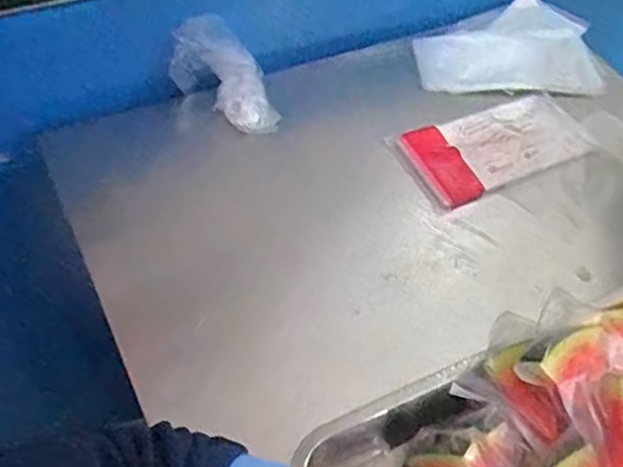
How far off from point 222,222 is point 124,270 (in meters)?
0.14

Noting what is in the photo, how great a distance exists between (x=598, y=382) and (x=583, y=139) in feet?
1.32

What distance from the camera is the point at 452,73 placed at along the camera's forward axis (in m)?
0.84

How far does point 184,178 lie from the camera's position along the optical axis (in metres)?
0.83

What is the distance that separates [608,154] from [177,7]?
1.719ft

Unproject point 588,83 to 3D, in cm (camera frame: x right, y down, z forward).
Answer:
(35.2, -18.9, 86.1)

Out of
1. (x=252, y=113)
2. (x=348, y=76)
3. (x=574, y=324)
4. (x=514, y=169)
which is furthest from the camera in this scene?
(x=348, y=76)

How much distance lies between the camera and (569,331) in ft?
1.63

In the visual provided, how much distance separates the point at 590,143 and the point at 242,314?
51.1cm

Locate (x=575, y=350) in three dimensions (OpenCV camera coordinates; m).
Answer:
(0.198, 0.088, 0.497)

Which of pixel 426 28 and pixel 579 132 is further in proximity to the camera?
pixel 426 28

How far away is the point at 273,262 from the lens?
94.9 cm

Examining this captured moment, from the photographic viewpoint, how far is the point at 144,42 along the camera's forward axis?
75.0cm

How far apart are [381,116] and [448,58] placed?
147 mm

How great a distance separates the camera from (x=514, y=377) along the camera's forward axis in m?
0.50

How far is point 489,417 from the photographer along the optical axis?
0.49m

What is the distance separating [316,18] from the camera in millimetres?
875

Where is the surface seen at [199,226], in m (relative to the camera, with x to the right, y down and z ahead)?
(-0.145, -0.008, 0.866)

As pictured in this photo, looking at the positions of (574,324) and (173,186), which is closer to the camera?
(574,324)

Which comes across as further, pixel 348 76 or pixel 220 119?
pixel 348 76

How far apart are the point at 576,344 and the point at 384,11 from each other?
23.11 inches

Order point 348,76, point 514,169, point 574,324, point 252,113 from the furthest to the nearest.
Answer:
point 348,76
point 252,113
point 514,169
point 574,324

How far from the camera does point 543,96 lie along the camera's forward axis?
0.82 meters
